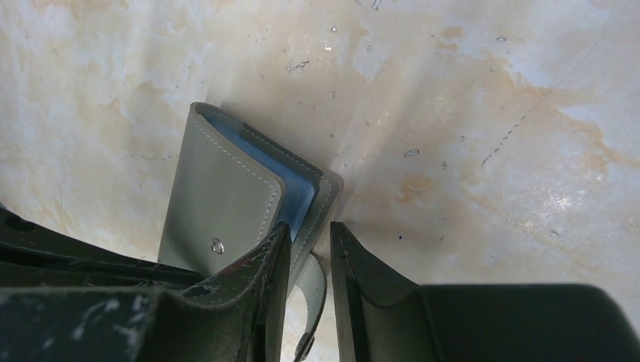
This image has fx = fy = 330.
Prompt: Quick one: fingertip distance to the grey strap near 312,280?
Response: 0.031m

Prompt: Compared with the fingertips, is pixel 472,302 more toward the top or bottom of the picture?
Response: bottom

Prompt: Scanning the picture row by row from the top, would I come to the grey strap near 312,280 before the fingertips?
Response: no

